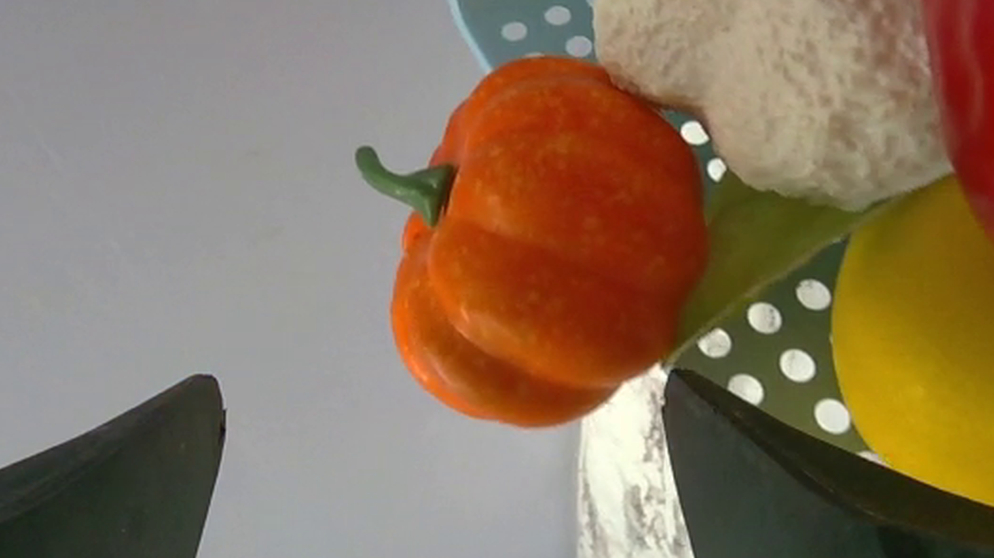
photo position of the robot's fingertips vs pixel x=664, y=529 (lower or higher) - Higher
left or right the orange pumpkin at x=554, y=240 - Right
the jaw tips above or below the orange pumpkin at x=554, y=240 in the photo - Below
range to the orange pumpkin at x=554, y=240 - 0.123 m
